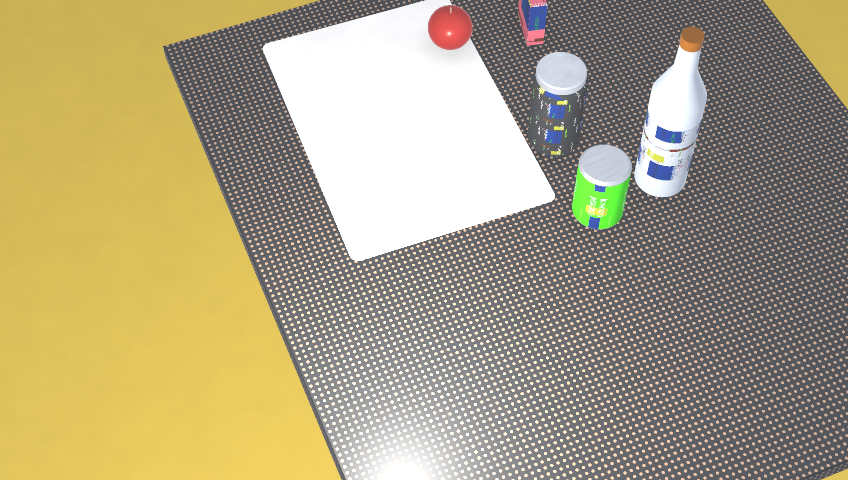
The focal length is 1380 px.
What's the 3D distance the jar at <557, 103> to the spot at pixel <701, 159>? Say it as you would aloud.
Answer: twenty-six centimetres
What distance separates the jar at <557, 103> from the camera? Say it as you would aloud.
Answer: one hundred ninety-six centimetres
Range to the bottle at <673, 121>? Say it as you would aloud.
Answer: one hundred eighty-eight centimetres
